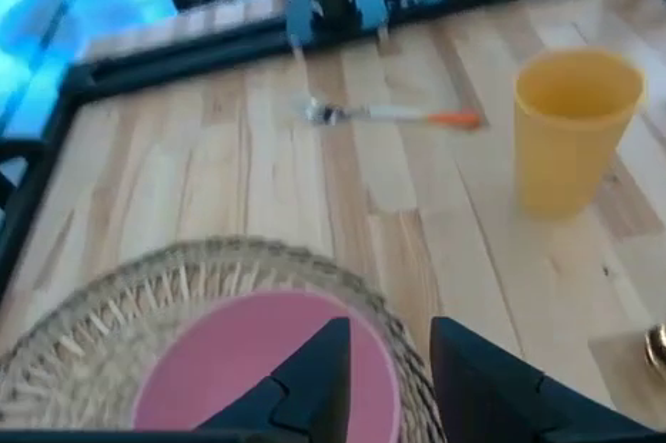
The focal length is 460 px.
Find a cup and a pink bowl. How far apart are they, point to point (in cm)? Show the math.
Cup: at (581, 86), depth ≈ 31.9 cm
Pink bowl: at (251, 334), depth ≈ 29.6 cm
Difference across the image ≈ 28.0 cm
Depth difference = 31.9 - 29.6 = 2.3 cm
Straight-line distance = √(difference across the image² + depth difference²) = √(28.0² + 2.3²) = 28.1 cm
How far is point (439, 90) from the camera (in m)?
0.493
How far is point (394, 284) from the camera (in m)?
0.363
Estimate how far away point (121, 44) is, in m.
0.676
